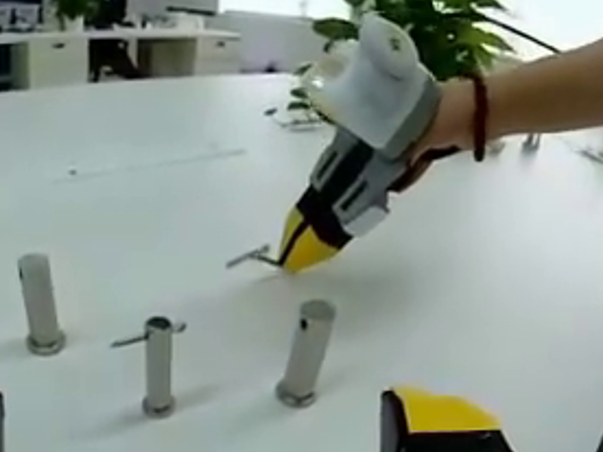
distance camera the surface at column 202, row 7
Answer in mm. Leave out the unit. 4242
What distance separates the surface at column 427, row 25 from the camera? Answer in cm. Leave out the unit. 80.7
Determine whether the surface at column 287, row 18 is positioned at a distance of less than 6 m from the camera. yes
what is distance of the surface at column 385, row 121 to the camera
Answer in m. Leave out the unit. 0.281
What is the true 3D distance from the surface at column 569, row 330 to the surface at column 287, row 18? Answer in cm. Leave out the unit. 355.7
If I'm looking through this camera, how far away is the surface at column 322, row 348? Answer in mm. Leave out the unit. 250
